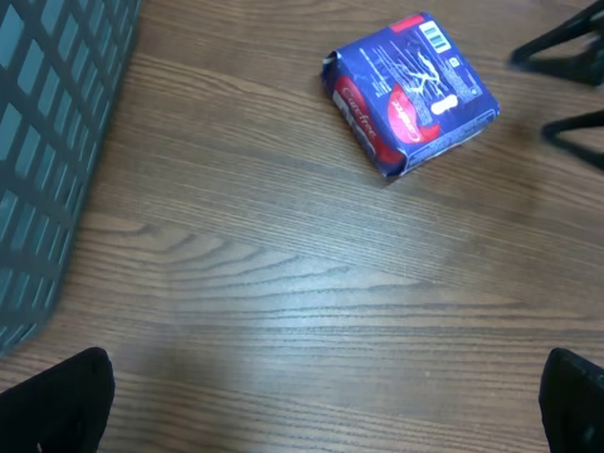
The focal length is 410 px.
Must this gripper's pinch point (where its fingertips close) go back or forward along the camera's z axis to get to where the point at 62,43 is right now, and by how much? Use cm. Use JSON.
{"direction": "forward", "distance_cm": 14.9}

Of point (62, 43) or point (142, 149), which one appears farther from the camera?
point (142, 149)

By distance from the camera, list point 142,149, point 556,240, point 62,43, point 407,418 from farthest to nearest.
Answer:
point 556,240, point 142,149, point 407,418, point 62,43

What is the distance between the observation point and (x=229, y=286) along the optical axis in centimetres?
35.6

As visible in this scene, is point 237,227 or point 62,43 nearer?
point 62,43

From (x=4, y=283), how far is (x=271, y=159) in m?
0.23

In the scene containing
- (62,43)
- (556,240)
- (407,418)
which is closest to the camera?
(62,43)

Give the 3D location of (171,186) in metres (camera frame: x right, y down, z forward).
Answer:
(-0.116, -0.035, 0.370)

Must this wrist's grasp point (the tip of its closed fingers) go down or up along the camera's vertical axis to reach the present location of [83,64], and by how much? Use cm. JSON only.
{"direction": "up", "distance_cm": 14.2}

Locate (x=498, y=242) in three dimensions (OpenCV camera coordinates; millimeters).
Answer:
(197, 16, 398)

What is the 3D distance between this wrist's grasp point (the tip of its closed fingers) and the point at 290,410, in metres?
0.27

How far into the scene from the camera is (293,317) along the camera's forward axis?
35.7cm

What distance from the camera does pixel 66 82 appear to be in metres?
0.26

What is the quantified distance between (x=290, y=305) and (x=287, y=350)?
3.8 cm

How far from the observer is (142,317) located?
341 mm

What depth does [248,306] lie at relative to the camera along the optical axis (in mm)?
354

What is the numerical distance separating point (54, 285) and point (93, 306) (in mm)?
37

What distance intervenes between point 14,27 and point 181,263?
0.20m

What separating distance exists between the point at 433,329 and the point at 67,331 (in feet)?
1.02

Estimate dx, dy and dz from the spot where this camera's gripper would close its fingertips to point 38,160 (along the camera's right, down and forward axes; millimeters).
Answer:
(-159, -73, 152)

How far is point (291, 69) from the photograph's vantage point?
0.41 metres

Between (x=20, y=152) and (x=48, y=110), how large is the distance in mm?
35

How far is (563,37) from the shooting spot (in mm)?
280

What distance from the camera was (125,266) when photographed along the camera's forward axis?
0.35 meters

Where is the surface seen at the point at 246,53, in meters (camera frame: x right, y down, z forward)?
(-0.056, -0.173, 0.411)

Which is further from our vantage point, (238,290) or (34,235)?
(238,290)

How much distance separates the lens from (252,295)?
1.170 feet
